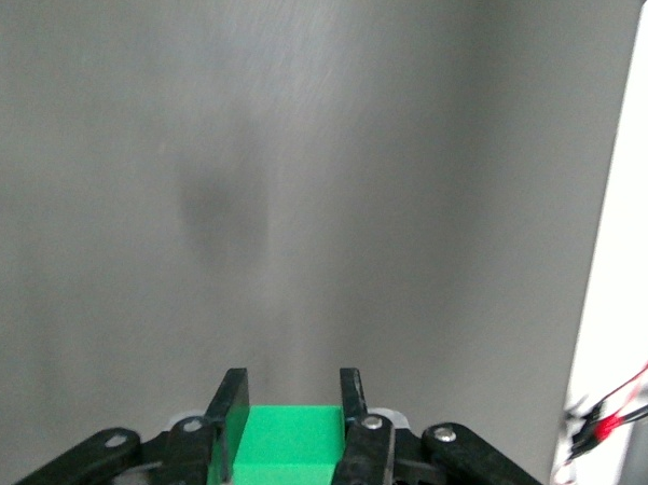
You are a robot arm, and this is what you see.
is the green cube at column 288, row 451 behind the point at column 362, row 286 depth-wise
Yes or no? No
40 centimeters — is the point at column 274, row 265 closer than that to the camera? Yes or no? Yes
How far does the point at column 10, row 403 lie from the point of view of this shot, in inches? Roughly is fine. 9 inches
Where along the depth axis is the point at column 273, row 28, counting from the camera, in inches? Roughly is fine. 9 inches
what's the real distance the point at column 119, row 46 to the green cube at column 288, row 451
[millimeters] 206 millimeters
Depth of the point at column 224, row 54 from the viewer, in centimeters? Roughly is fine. 22 centimeters
